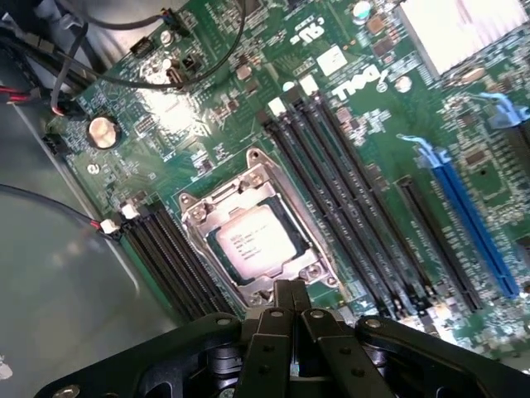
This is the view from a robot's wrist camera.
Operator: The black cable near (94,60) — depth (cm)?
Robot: 22.8
